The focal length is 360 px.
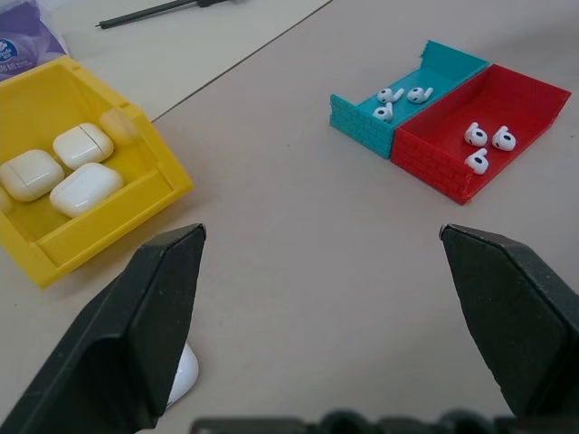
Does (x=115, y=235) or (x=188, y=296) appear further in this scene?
(x=115, y=235)

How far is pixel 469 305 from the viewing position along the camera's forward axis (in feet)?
0.288

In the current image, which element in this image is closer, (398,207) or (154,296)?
(154,296)

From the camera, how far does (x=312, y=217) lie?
0.272 meters

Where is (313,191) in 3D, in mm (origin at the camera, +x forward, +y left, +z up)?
(288, -20, 23)

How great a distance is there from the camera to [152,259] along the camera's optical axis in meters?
0.072

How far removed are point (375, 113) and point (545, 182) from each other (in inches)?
5.90

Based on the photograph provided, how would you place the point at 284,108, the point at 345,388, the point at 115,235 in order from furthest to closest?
the point at 284,108, the point at 115,235, the point at 345,388

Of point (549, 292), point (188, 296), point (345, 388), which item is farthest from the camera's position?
point (345, 388)

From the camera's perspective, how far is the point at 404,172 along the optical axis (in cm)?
29.3

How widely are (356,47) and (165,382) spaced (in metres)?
0.451

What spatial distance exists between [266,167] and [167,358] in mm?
249

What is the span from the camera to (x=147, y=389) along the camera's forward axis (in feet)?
0.215

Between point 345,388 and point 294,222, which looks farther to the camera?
point 294,222

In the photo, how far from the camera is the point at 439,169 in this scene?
265 mm

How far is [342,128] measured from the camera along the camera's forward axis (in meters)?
0.329

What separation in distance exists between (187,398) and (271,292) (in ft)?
0.259

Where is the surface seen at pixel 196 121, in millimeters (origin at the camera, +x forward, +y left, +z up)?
(361, 94, 100)

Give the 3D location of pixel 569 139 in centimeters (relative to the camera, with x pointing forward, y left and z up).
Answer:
(30.8, -24.7, 7.1)

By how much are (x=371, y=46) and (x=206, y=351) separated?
39.6 cm

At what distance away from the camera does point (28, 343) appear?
22.4 centimetres

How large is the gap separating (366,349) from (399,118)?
0.731 feet

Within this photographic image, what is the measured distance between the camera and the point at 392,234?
10.07 inches
